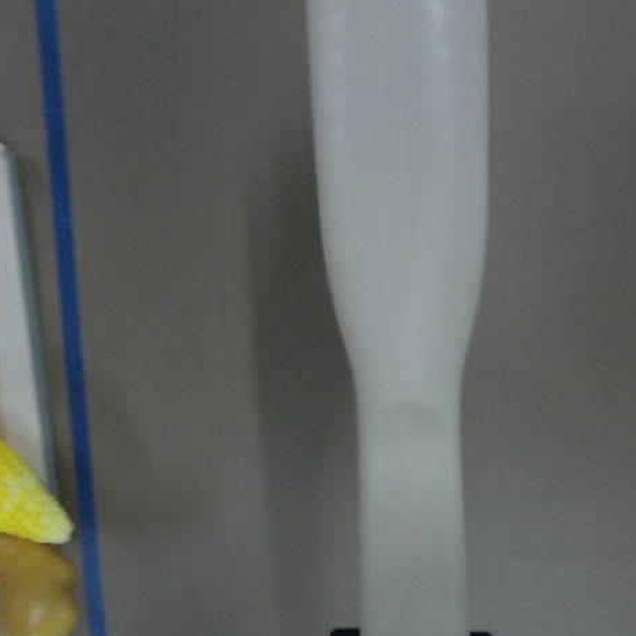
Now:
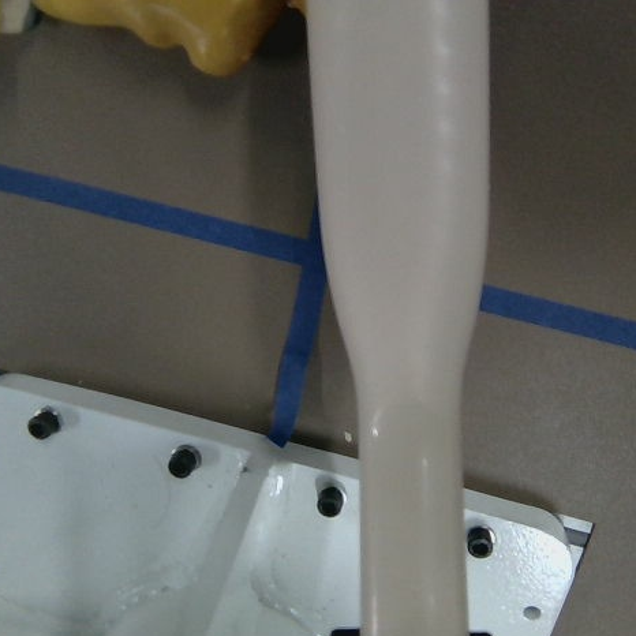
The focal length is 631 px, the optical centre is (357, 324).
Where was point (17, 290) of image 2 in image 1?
out of view
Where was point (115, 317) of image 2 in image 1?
out of view
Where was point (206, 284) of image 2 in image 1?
out of view
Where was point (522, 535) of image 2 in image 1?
out of view
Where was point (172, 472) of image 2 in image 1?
out of view
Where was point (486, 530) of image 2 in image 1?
out of view
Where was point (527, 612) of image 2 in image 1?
out of view
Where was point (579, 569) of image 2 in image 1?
out of view
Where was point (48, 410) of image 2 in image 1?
out of view
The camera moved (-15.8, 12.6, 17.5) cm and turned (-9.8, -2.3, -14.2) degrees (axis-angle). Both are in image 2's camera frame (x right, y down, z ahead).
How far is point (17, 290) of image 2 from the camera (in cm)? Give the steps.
Same point in image 1: out of view, so can't triangulate
Depth by eye ≈ 25.4 cm
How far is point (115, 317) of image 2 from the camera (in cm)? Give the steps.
Same point in image 1: out of view, so can't triangulate
Depth by eye ≈ 25.2 cm
